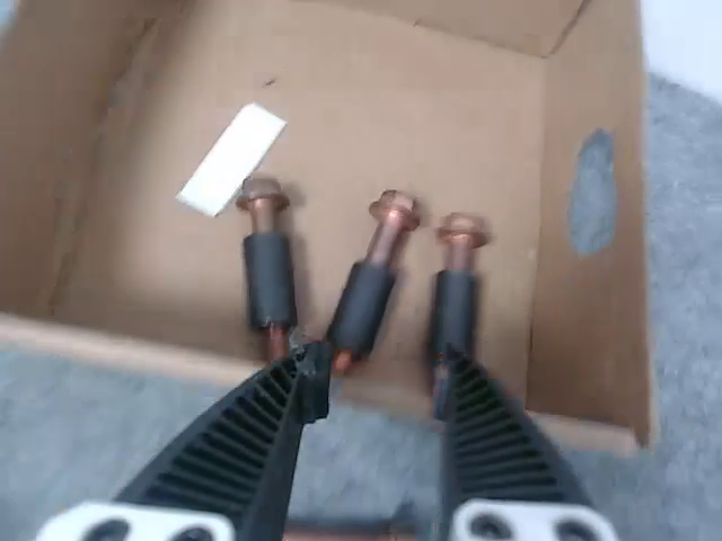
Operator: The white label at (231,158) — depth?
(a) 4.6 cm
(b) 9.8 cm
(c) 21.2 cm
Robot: c
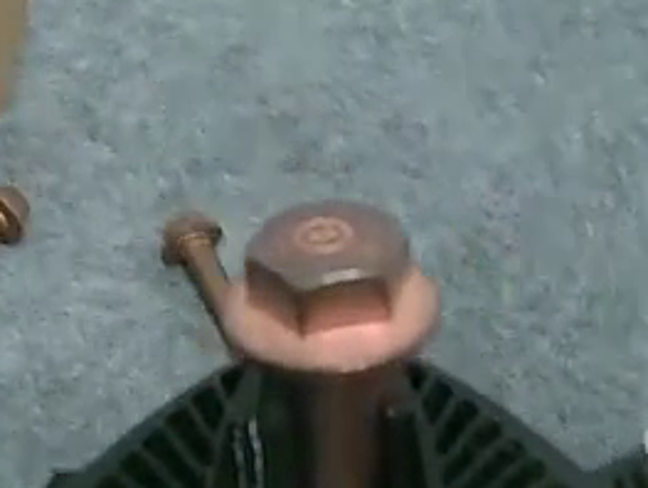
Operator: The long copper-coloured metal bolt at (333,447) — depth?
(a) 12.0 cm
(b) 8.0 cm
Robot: a
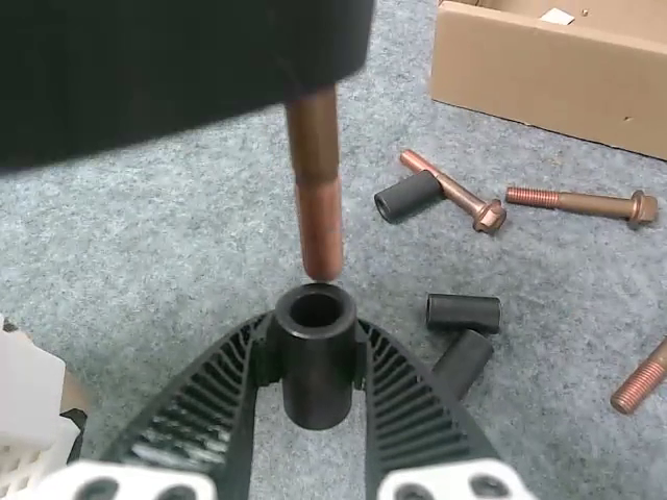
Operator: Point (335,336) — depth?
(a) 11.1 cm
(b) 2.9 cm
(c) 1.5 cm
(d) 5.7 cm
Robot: a
